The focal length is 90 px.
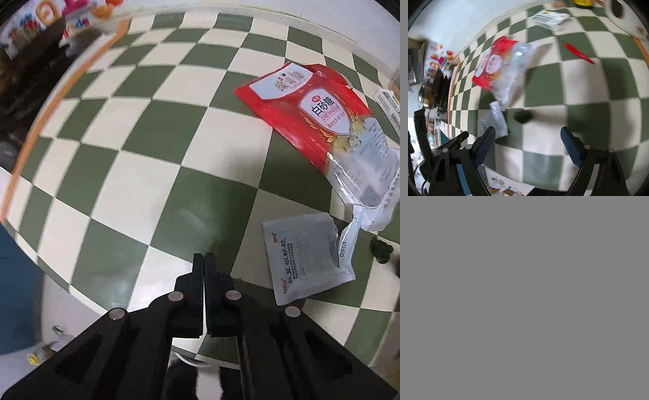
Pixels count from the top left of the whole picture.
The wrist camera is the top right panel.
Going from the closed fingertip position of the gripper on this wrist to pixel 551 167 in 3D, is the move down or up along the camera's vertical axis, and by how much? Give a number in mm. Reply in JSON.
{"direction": "down", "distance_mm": 68}

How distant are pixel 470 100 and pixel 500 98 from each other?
14.9 centimetres

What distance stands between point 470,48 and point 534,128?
558 millimetres

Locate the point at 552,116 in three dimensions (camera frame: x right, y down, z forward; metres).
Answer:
(0.040, 0.021, 0.143)

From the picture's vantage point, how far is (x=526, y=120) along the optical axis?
15.9 cm

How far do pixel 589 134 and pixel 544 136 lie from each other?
71mm

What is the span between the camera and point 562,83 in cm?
14.5

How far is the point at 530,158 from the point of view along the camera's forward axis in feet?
0.472

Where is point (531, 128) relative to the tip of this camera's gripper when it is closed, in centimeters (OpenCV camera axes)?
(0.7, 0.6, 2.6)

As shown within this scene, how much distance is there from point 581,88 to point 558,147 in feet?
0.322

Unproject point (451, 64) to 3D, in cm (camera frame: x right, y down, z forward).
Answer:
(-62.1, -31.6, 54.2)

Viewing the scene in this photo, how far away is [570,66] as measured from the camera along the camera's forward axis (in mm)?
142

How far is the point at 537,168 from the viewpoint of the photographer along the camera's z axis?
0.438ft

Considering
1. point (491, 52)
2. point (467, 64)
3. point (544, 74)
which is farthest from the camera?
point (467, 64)

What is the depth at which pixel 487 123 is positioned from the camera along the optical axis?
209mm

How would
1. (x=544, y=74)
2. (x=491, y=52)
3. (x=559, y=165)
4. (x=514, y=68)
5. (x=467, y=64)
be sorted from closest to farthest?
1. (x=559, y=165)
2. (x=544, y=74)
3. (x=514, y=68)
4. (x=491, y=52)
5. (x=467, y=64)

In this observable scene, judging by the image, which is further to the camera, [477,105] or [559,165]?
[477,105]

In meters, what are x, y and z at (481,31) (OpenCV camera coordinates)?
(-0.225, -0.362, 0.330)

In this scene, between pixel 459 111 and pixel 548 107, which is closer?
pixel 548 107

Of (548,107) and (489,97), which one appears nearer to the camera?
(548,107)

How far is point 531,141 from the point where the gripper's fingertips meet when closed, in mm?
36

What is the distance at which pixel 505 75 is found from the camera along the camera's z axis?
20.6 cm

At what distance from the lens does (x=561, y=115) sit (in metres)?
0.136

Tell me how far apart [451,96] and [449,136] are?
227mm

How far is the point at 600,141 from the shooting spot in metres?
0.098

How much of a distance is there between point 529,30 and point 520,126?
0.834 feet

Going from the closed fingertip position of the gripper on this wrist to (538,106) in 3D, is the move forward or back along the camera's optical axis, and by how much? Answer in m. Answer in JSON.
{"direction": "forward", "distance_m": 0.028}
